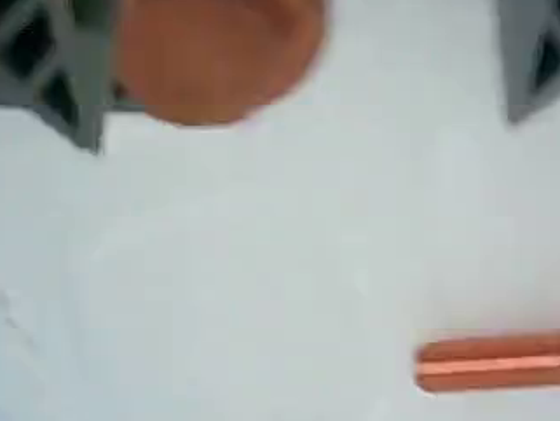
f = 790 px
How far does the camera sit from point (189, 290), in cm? Looks like 24.2 centimetres.
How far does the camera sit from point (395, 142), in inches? About 9.1 inches.
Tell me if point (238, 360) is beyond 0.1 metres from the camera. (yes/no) Yes.
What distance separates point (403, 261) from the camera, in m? I'd estimate 0.237 metres.
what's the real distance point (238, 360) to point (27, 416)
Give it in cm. Approximately 7.0 centimetres.
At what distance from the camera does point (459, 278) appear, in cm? It's about 23.5 centimetres away.
